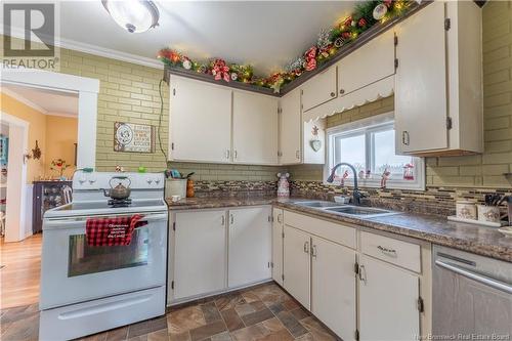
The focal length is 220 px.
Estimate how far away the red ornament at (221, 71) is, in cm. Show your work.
Edge pixels: (220, 58), (220, 80)
Physical size ~ 22.8 cm
Size in pixels = 80 - 58 = 22 px
Distance from the camera = focal length * physical size / size in pixels = 220 * 22.8 / 22 = 228.0 cm
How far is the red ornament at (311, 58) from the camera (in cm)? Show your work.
Edge pixels: (310, 47), (310, 70)
Physical size ~ 22.5 cm
Size in pixels = 70 - 47 = 23 px
Distance from the camera = focal length * physical size / size in pixels = 220 * 22.5 / 23 = 215.2 cm
